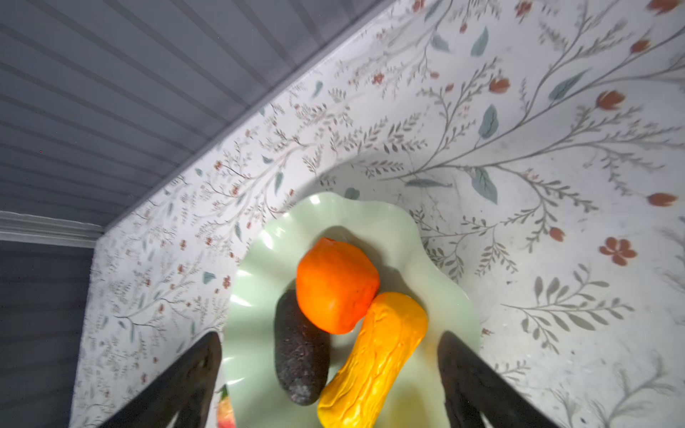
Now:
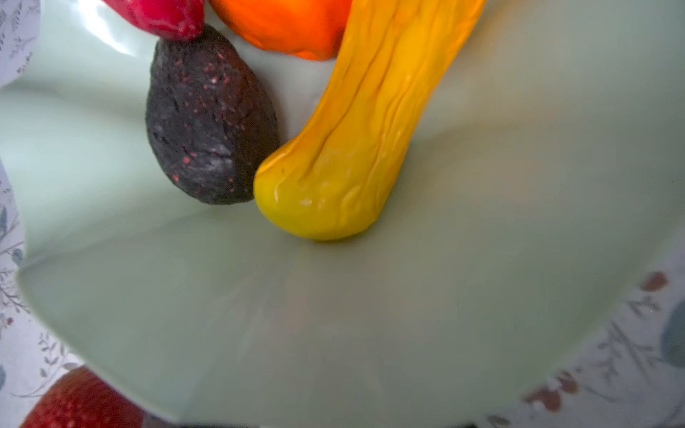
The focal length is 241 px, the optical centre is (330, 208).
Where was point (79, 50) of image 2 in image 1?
[245, 295]
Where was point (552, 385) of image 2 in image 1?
out of view
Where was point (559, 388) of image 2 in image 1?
out of view
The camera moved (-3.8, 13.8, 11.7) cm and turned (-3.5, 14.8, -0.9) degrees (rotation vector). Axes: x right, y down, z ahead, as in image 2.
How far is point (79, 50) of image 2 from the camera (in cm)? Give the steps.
Match in image 1: (245, 295)
Lens distortion: small, but non-square pixels can throw off triangulation
Estimated depth ≈ 11.0 cm
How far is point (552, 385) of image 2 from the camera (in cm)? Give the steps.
Match in image 1: out of view, so can't triangulate
Estimated depth ≈ 8.5 cm
